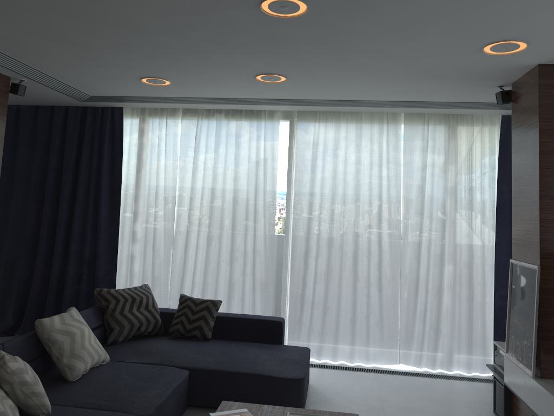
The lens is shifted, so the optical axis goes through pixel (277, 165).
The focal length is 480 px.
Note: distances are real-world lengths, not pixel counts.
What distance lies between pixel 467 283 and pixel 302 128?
7.43 feet

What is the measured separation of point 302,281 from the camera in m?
4.90

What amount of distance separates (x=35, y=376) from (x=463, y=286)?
382 centimetres

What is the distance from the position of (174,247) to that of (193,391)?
6.20 ft

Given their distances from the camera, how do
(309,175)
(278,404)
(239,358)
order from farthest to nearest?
1. (309,175)
2. (239,358)
3. (278,404)

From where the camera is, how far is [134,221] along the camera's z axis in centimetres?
521

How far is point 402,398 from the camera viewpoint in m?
3.94

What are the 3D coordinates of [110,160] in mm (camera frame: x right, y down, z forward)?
(-1855, -58, 5327)

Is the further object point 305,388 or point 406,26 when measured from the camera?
point 305,388

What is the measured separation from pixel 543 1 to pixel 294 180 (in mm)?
3215

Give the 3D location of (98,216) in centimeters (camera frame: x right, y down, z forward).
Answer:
(-194, 56, 521)

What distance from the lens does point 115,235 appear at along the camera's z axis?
5.21m

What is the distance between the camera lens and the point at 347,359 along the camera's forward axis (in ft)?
15.7

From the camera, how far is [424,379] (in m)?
4.43

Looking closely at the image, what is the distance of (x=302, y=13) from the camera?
2594mm

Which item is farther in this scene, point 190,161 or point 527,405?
point 190,161

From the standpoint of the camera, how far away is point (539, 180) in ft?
10.3

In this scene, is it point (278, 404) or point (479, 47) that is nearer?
point (479, 47)

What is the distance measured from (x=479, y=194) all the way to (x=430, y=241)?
2.26 feet

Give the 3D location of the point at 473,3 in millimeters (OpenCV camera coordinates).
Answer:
(982, -807, 2386)

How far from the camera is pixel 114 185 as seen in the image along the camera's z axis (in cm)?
527

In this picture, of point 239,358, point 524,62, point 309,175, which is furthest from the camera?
point 309,175

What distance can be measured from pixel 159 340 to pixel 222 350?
597mm
